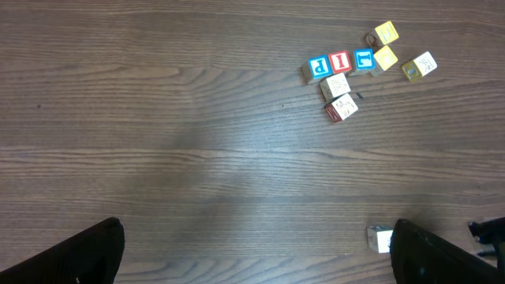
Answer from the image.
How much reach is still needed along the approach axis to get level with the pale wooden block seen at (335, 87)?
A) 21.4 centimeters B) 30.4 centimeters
B
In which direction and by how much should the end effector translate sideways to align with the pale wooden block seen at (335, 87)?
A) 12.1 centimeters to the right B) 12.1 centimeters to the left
A
